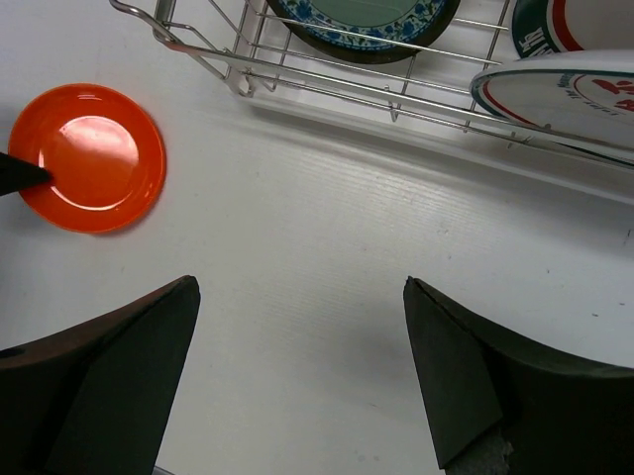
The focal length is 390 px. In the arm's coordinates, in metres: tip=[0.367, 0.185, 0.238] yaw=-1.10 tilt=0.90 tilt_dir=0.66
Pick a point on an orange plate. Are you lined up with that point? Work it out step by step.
Orange plate: pixel (84, 133)
Spot straight below the gripper: (366, 259)
Offset right in the image ~ -0.299 m
Offset up in the image ~ 0.131 m
Image right, in the arm's axes = (cos(yaw), sin(yaw)) = (cos(-1.10), sin(-1.10)) = (0.454, -0.891)
Image up, in the arm's axes = (-sin(yaw), cos(yaw)) = (0.891, 0.454)
Move = offset right * image right + offset up * image up = -0.299 * (0.454, -0.891) + 0.131 * (0.891, 0.454) = (-0.019, 0.326) m
Target = tip + move = (0.367, 0.185) + (-0.019, 0.326) = (0.348, 0.511) m
Distance to move = sqrt((-0.019)**2 + 0.326**2) = 0.327 m
Lined up (within 0.02 m)? 0.327 >= 0.02, so no
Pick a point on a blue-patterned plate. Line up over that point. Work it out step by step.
Blue-patterned plate: pixel (414, 22)
Spot straight below the gripper: (366, 259)
Offset right in the image ~ 0.043 m
Offset up in the image ~ 0.178 m
Image right, in the arm's axes = (cos(yaw), sin(yaw)) = (cos(-1.10), sin(-1.10)) = (0.454, -0.891)
Image up, in the arm's axes = (-sin(yaw), cos(yaw)) = (0.891, 0.454)
Move = offset right * image right + offset up * image up = 0.043 * (0.454, -0.891) + 0.178 * (0.891, 0.454) = (0.178, 0.042) m
Target = tip + move = (0.367, 0.185) + (0.178, 0.042) = (0.545, 0.227) m
Distance to move = sqrt(0.178**2 + 0.042**2) = 0.183 m
Lined up before moving (within 0.02 m)? 0.183 >= 0.02, so no
